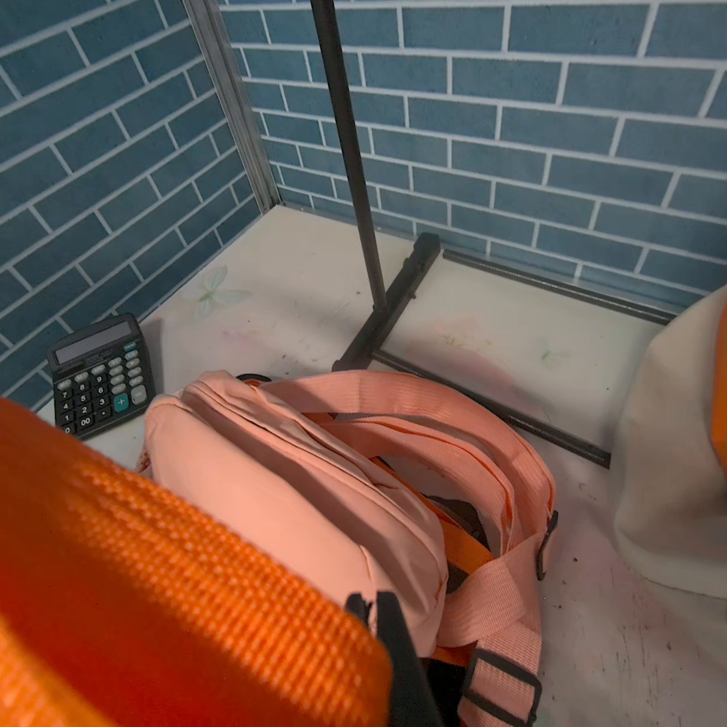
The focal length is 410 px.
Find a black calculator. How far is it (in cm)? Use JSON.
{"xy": [100, 361], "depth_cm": 52.7}
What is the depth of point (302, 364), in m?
0.51
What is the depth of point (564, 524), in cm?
35.4
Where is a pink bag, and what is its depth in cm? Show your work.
Pixel: (282, 473)
Endpoints: (225, 371), (539, 615)
Size in the image = √((539 − 225)² + (615 − 371)²) = 398 px
Actual size ≈ 28.1 cm
Distance from the camera = focal length × actual size / size in the image = 410 × 28.1 / 398 = 28.9 cm
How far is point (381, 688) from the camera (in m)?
0.07
